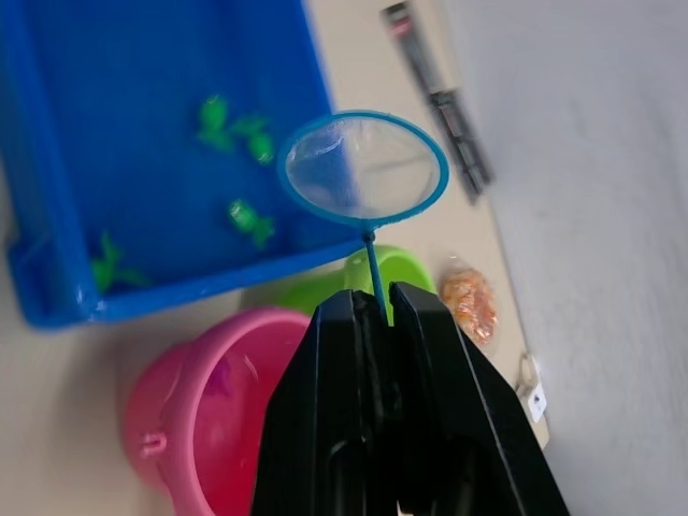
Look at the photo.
Operator: Guess how far point 433,52 is from the lens.
Robot: 0.627 metres.
Operator: Checking: how far is point 613,211 from my camera right now?
Robot: 0.590 metres.
Operator: Okay, how far behind point 17,460 does point 456,33 sit?
Robot: 0.451 metres.
Operator: Tell me the distance from the camera to point 401,47.
Robot: 0.556 metres.
Operator: I'm wondering how far point 123,346 is from point 17,460.
Robot: 0.067 metres.
Operator: point 132,495 further than 0.4 metres from cam
Reply YES or NO.
Robot: NO.
Operator: How far is point 123,346 from where the picture was taken?
Robot: 0.234 metres.
Operator: What's the distance between point 132,495 and point 433,52?
Robot: 0.644 metres.
